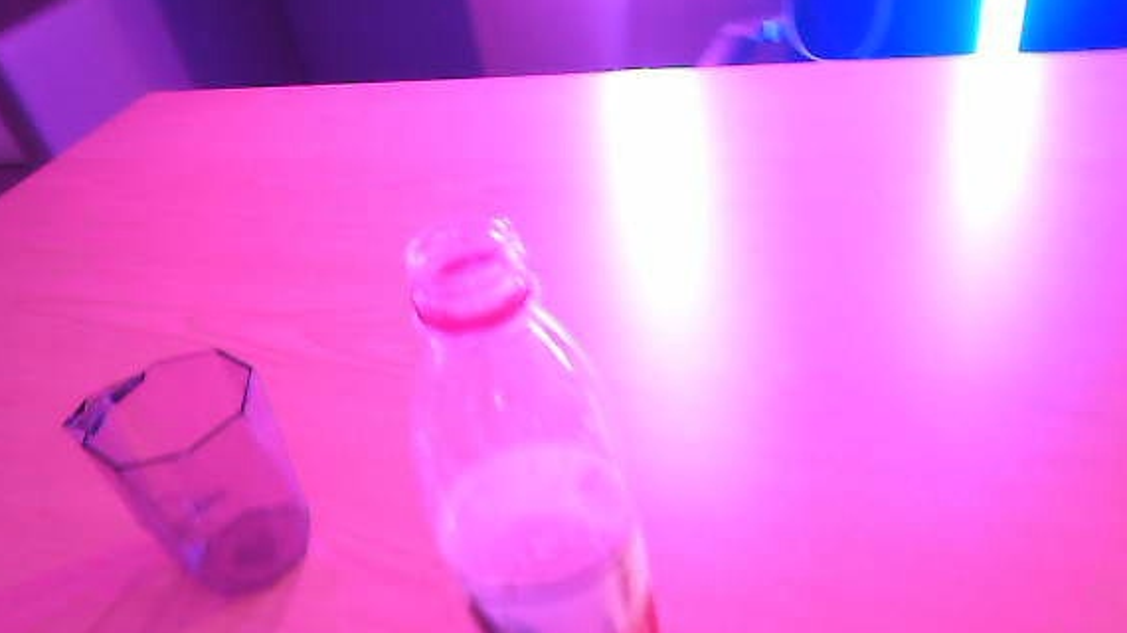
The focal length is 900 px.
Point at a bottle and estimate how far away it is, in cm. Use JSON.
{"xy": [526, 497], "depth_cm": 25.5}
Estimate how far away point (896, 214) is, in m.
0.606
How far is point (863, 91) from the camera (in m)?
0.751
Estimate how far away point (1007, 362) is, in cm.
48.1
